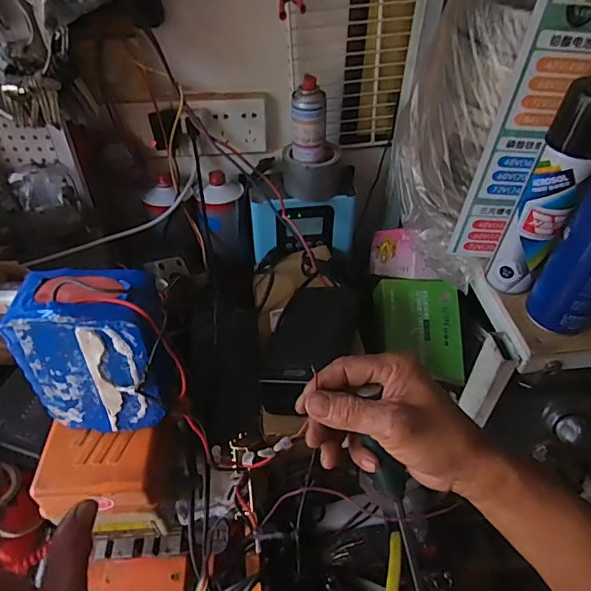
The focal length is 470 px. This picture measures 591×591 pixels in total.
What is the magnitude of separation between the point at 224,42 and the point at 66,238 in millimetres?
373

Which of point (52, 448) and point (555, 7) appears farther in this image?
point (52, 448)

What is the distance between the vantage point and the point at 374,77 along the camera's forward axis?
2.524 feet

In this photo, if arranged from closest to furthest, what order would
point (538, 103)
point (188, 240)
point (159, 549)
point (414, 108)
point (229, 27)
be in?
point (538, 103)
point (159, 549)
point (414, 108)
point (229, 27)
point (188, 240)

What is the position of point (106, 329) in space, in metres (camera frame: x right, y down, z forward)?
(-0.151, 0.030, 0.374)

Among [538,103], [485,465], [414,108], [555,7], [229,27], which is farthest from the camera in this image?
[229,27]

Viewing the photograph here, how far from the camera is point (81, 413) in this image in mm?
447

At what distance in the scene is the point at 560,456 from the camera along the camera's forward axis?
29.25 inches

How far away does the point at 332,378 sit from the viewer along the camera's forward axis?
0.356 metres

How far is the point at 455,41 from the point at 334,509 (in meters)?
0.615

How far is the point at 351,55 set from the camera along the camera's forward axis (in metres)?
0.759

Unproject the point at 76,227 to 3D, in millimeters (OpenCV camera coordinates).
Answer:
(-325, -95, 711)

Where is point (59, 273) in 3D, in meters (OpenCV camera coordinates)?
(-0.209, -0.017, 0.421)

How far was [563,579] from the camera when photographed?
1.098 ft

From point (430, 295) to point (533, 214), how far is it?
27.2cm

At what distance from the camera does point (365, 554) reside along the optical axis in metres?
0.642

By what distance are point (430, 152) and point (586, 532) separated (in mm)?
423

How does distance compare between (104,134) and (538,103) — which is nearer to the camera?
(538,103)

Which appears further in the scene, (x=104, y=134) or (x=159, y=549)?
(x=104, y=134)

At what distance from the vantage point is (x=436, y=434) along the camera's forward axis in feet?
1.041

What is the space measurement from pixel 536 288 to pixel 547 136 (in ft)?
0.488

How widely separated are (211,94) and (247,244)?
0.799 ft

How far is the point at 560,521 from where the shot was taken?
0.317 metres
